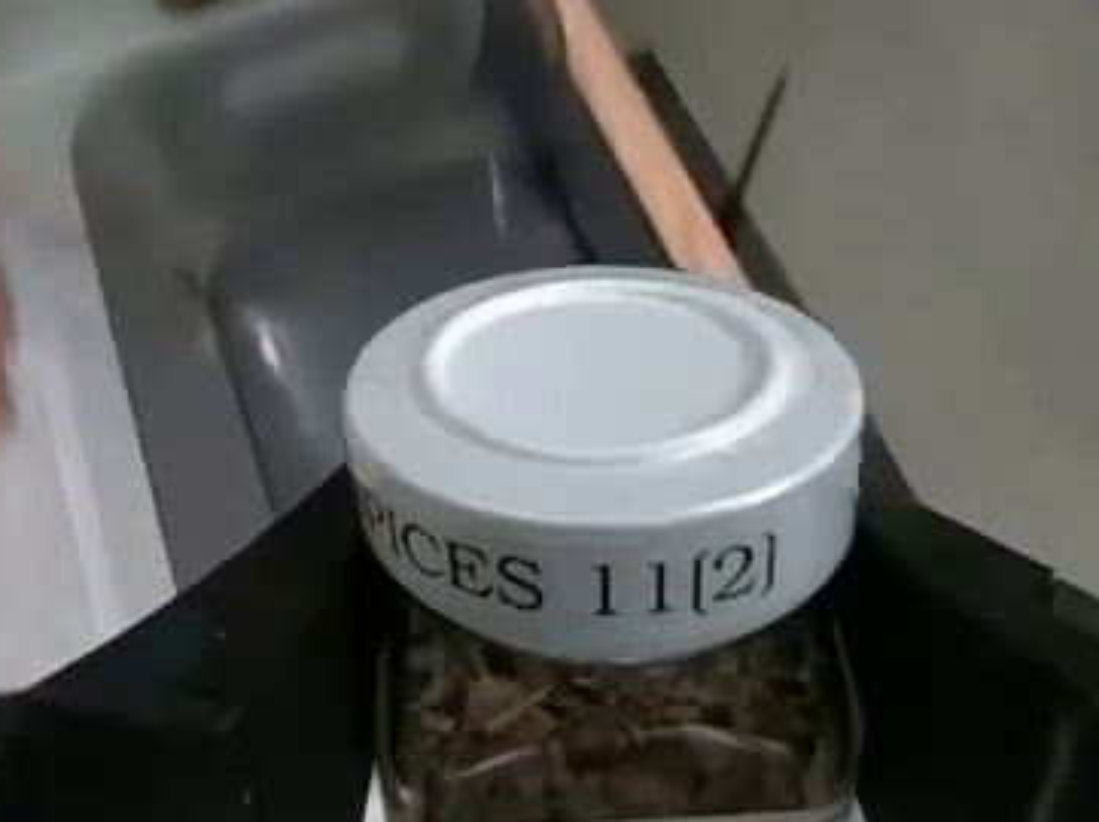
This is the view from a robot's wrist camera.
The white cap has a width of 39mm.
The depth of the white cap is 77mm.
